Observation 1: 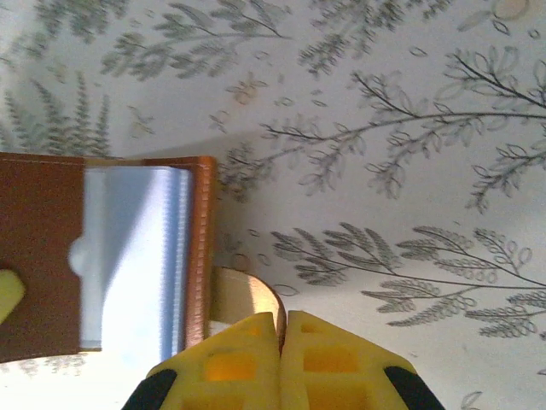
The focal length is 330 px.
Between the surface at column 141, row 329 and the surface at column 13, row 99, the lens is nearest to the surface at column 141, row 329.
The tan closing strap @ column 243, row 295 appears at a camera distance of 125 mm.
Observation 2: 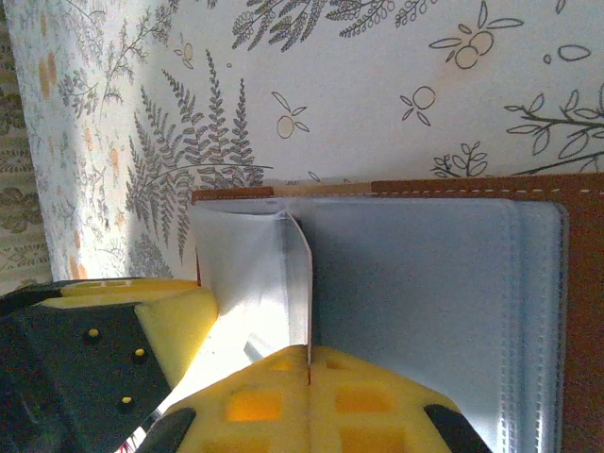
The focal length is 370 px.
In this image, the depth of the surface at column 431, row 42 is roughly 88 mm.
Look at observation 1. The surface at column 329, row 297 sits 128 mm from the camera.
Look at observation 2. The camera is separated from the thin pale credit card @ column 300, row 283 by 123 mm.
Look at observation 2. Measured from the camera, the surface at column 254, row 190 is 147 mm away.
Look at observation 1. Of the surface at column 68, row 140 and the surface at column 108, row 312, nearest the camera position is the surface at column 108, row 312.
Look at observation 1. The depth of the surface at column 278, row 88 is 135 mm.
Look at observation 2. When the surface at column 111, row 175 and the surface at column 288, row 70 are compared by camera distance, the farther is the surface at column 111, row 175.
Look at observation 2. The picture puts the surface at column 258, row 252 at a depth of 140 mm.
